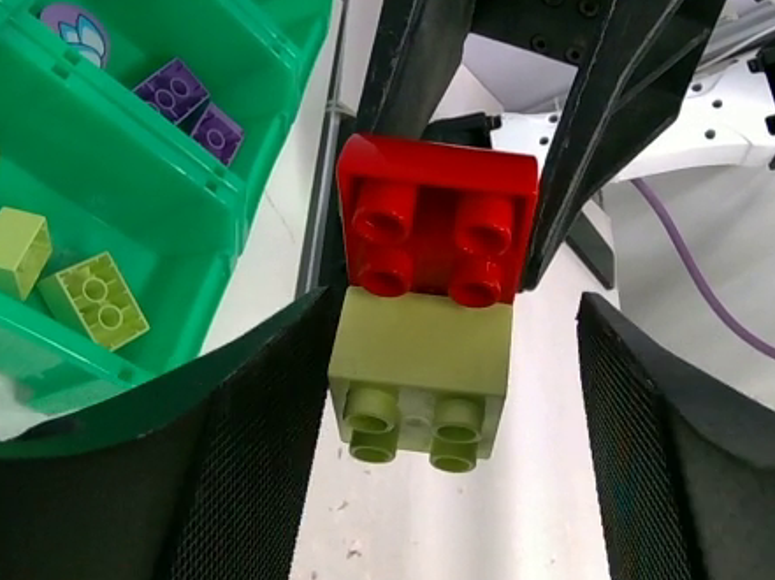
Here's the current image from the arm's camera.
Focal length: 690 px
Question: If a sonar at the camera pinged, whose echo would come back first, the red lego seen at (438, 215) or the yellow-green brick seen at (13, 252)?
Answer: the red lego

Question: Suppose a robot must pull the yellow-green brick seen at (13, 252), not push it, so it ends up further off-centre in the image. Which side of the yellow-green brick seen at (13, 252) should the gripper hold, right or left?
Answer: left

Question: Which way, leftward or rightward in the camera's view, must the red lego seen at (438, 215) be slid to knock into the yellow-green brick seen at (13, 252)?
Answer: leftward

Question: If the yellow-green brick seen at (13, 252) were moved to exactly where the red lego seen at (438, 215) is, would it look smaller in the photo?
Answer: no

